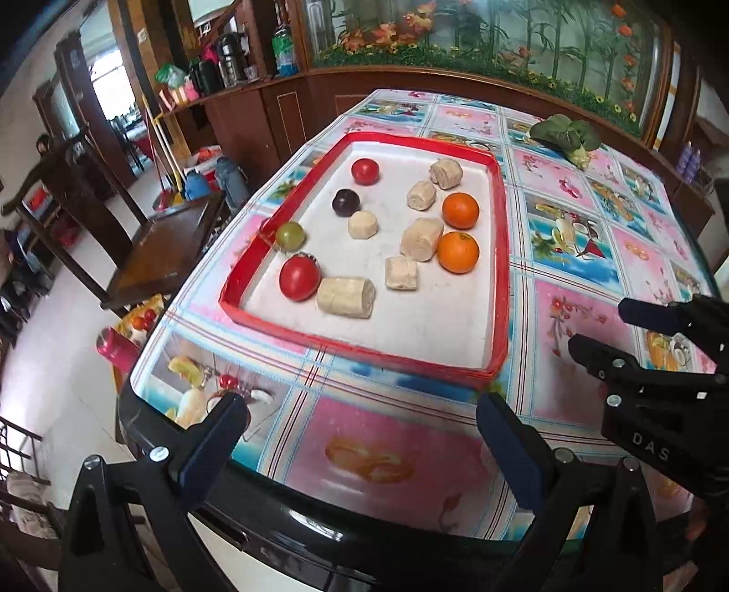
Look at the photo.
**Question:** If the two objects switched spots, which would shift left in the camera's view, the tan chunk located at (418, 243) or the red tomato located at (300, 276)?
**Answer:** the tan chunk

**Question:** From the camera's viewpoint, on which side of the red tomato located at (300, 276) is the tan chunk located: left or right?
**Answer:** right

